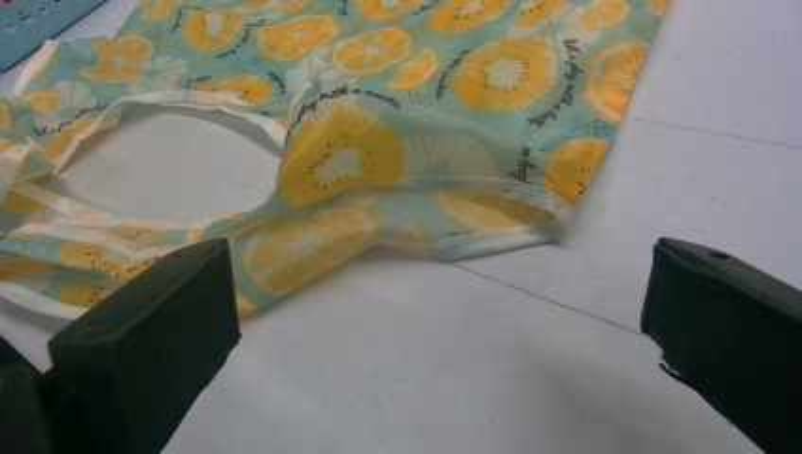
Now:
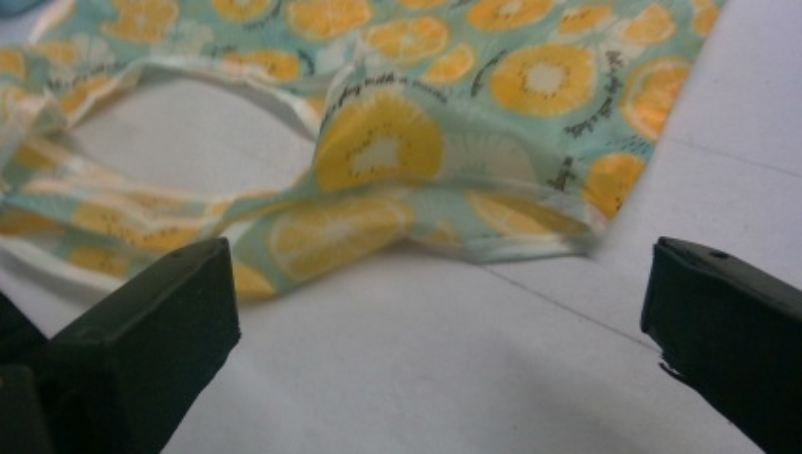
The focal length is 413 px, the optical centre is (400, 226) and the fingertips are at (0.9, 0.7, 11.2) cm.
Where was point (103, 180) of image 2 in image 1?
[89, 218]
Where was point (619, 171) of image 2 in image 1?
[580, 155]
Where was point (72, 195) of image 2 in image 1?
[57, 236]
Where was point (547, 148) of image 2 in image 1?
[506, 141]
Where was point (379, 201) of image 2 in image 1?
[348, 210]
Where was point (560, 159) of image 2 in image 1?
[518, 151]
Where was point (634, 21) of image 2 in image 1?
[589, 7]
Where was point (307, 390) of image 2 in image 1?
[291, 402]
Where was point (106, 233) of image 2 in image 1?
[91, 269]
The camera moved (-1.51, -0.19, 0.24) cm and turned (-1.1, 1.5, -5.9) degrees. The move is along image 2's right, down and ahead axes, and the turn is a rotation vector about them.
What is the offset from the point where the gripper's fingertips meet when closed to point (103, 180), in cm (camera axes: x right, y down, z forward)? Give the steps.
Match in image 1: (89, 218)
Lens distortion: small
Without the rotation = (89, 218) rotated by (1.1, -1.5, 5.9) degrees = (74, 177)
Disparity in x = 74 − 103 = -29 px
Pixels from centre = 74 − 400 = -326 px
Depth = (focal length × move right − pixels from centre × move ahead) ÷ disparity = (413 × (-1.51) − (-326) × 0.24) ÷ (-29) = (-623.63 − (-78.24)) ÷ (-29) = -545.39 ÷ (-29) = 18.8 cm
Right of the camera ≈ -13.7 cm
Down from the camera ≈ -2.1 cm
Offset = (right, down, depth) − fingertips = (-13.7, -2.1, 18.8) − (0.9, 0.7, 11.2) = (-14.6, -2.8, 7.6) cm
Between the fingers? no
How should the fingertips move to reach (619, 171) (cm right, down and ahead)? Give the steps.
Match in image 1: (580, 155)
Lens distortion: small
Without the rotation = (580, 155) rotated by (1.1, -1.5, 5.9) degrees = (574, 166)
Disparity in x = 574 − 619 = -45 px
Pixels from centre = 574 − 400 = 174 px
Depth = (focal length × move right − pixels from centre × move ahead) ÷ disparity = (413 × (-1.51) − 174 × 0.24) ÷ (-45) = (-623.63 − 41.76) ÷ (-45) = -665.39 ÷ (-45) = 14.8 cm
Right of the camera = (x − centre x) × depth ÷ focal length = (619 − 400) × 14.8 ÷ 413 = 7.8 cm
Down from the camera = (y − centre y) × depth ÷ focal length = (171 − 226) × 14.8 ÷ 413 = -2.0 cm
Offset = (right, down, depth) − fingertips = (7.8, -2.0, 14.8) − (0.9, 0.7, 11.2) = (6.9, -2.7, 3.6) cm
Between the fingers? no
